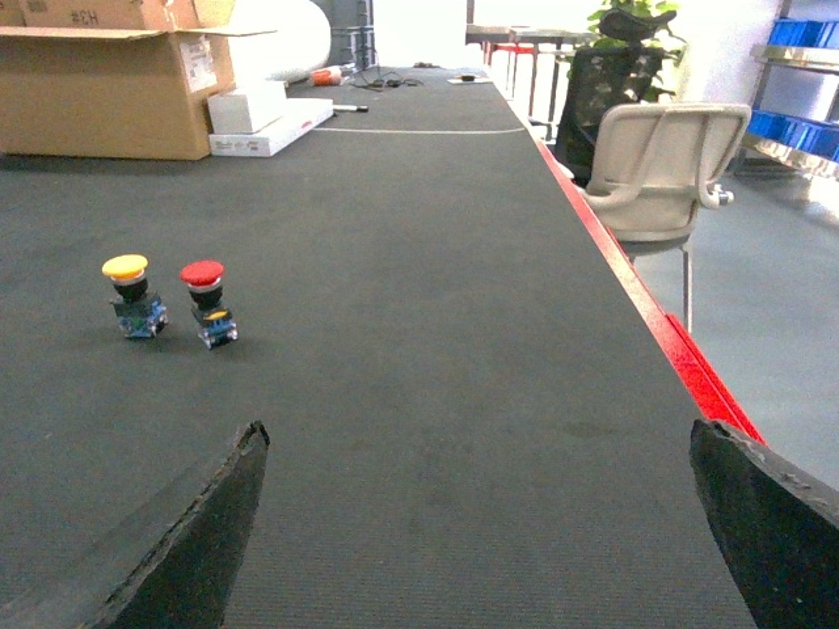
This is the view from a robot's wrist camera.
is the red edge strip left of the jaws No.
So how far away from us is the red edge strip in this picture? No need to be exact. 18 inches.
